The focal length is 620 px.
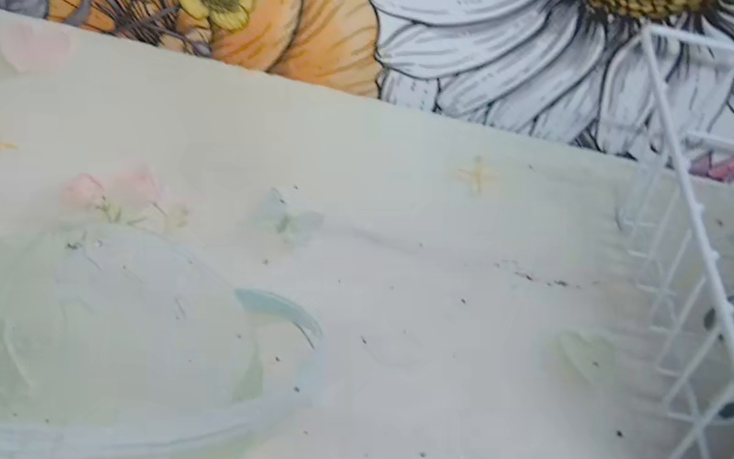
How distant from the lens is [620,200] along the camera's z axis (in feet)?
1.61

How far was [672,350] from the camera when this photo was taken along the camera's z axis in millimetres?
421

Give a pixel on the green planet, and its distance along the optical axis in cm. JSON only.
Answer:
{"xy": [51, 392], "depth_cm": 28.6}

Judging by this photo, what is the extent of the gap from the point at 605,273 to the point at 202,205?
0.27 metres

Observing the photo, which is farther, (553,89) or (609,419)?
(553,89)

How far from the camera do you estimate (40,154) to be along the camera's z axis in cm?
37.5

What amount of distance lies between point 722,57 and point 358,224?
0.878 ft

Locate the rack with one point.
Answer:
[721,332]

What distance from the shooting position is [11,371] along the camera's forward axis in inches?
11.23

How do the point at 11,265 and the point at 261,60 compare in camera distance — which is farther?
the point at 261,60

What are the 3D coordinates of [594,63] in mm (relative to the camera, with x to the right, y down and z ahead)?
(151, -106, 487)

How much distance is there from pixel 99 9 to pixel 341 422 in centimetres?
35.1

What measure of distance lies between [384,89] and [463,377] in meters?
0.23

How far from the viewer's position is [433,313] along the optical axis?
38.7cm

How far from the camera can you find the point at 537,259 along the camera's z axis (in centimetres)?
43.6

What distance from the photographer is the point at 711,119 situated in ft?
1.70

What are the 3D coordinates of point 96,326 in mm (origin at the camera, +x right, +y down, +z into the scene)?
(-149, 49, 315)

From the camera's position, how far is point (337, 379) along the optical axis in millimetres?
341

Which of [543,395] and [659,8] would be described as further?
[659,8]
